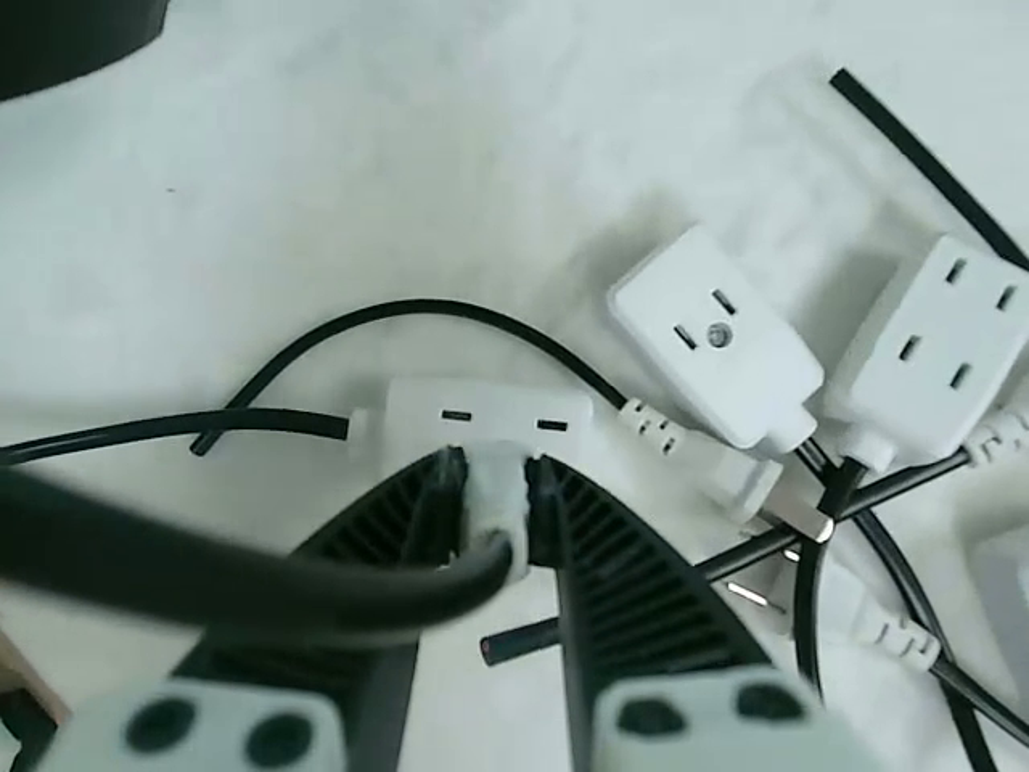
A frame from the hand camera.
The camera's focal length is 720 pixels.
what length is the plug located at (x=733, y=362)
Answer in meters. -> 0.055 m.
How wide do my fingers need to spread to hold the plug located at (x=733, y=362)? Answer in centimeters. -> 3.0 cm.
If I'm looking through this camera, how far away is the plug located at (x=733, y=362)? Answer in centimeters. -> 16.3 cm.
